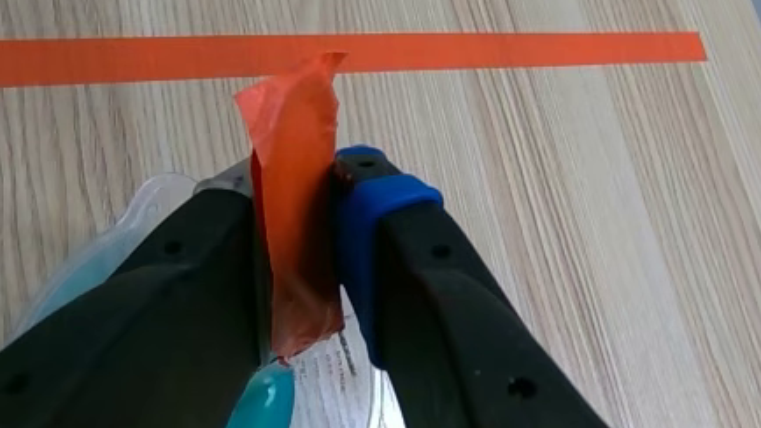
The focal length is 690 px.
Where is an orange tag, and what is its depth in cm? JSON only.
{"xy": [290, 109], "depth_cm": 10.7}
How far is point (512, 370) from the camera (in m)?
0.069
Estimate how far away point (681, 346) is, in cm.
34.5
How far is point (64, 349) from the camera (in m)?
0.068
